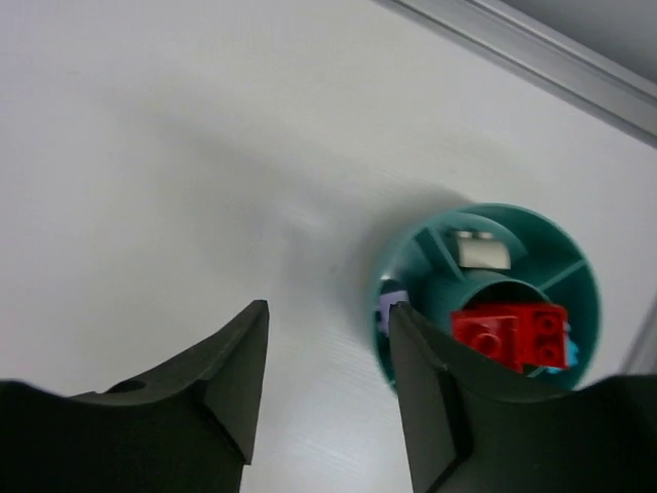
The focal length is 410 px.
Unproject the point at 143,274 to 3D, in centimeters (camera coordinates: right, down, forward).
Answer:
(-16.0, 1.9, 33.3)

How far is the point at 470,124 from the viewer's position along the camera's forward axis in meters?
0.338

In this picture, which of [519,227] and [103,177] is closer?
[519,227]

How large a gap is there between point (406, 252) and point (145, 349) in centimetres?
23.1

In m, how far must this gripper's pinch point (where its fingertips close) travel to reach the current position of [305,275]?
0.192

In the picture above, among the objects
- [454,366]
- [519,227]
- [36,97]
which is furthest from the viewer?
[36,97]

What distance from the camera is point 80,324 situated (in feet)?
1.095

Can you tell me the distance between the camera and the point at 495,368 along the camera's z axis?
8.5 centimetres

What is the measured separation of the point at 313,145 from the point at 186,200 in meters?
0.114

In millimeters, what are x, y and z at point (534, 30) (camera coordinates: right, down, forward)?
(175, -195, 352)

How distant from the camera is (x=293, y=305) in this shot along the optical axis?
0.340 m

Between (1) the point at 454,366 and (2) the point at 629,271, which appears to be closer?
(1) the point at 454,366

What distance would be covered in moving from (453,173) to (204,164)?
0.678 feet

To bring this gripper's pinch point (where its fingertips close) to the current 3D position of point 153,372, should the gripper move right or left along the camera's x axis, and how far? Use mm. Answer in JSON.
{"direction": "left", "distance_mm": 36}

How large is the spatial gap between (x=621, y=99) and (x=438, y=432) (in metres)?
0.402

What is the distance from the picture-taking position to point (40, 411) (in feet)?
0.126

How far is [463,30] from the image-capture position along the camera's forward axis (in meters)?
0.349

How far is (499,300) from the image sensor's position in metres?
0.240

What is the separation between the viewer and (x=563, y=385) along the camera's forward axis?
0.861ft

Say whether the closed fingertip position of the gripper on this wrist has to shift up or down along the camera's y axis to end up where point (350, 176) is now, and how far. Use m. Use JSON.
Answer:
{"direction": "up", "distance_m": 0.084}

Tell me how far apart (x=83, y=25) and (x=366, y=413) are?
0.396 metres

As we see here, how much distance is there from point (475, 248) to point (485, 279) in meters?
0.046

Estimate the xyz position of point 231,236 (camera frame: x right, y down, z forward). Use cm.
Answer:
(-8.7, -1.2, 33.5)

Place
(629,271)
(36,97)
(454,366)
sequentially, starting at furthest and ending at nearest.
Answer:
(629,271) → (36,97) → (454,366)

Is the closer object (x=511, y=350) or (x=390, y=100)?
(x=511, y=350)

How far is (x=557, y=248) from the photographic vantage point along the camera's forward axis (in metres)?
0.267

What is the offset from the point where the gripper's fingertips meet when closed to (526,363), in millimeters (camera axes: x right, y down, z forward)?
(107, 40, 72)
